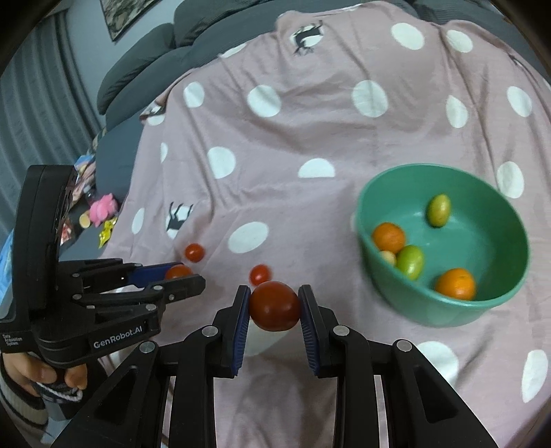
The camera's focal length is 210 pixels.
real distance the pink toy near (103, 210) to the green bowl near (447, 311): 93 centimeters
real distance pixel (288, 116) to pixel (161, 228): 34 centimeters
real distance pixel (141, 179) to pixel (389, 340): 62 centimeters
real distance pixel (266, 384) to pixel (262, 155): 39 centimeters
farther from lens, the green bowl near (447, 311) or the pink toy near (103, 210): the pink toy
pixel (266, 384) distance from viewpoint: 16 centimeters
